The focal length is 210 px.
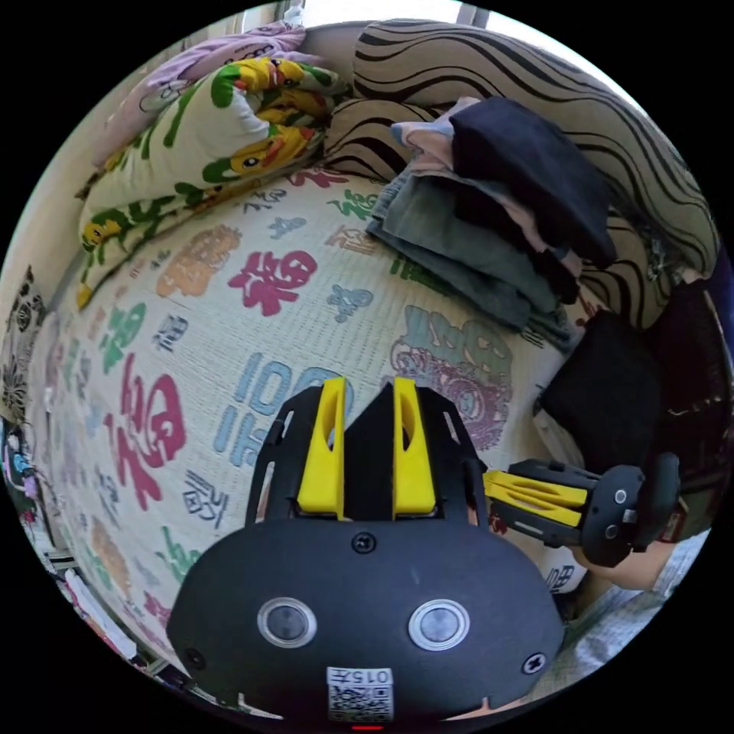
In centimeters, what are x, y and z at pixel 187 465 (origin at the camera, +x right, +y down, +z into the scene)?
(-22.9, 11.3, 19.3)

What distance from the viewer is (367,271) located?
0.292 metres

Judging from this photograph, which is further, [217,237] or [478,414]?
[217,237]

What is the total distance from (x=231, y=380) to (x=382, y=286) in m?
0.235

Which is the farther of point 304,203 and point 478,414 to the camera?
point 304,203

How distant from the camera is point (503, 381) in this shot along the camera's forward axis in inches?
10.10

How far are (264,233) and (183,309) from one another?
192 mm

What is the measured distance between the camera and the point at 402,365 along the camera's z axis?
0.252m

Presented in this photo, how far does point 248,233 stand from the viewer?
0.310 m

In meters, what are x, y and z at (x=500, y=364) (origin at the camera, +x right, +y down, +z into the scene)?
(0.176, -0.014, 0.264)

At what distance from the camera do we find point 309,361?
245mm

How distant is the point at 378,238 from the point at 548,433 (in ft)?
1.282

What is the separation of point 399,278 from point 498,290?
0.464 feet

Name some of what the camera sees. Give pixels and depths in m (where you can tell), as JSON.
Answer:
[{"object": "duck-print quilt", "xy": [229, 130]}, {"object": "folded black garment", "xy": [612, 390]}, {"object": "mat", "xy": [191, 321], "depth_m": 0.250}]

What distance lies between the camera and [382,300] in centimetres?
27.8

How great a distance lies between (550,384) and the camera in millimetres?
201

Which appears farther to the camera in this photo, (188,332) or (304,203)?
(304,203)

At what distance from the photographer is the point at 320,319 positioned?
26.3 centimetres
